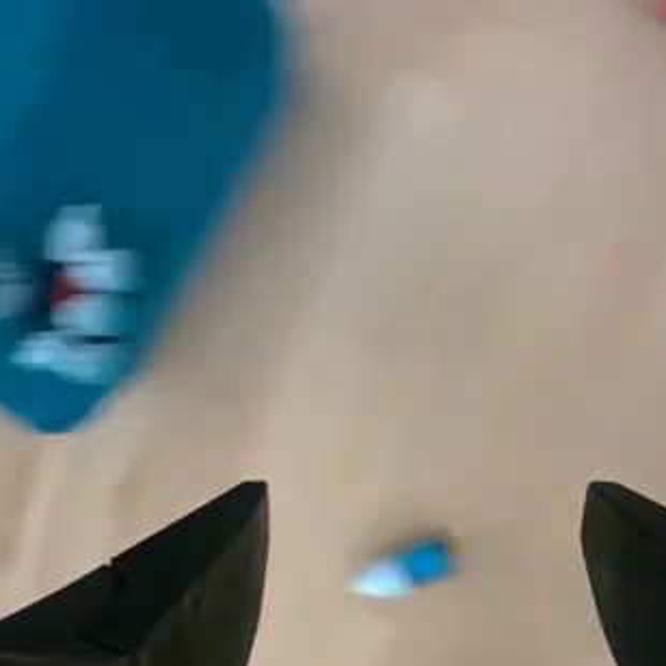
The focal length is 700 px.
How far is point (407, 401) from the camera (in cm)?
32.1
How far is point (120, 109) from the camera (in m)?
0.307
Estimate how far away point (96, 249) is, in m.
0.315
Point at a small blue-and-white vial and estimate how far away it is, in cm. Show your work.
Position in the image: (405, 567)
Opposite edges: (356, 588), (451, 551)
Size in the image = sqrt((451 - 356)^2 + (588 - 551)^2) = 102 px
Physical size ≈ 4.9 cm
Depth = focal length * physical size / size in the image = 700 * 4.9 / 102 = 33.6 cm
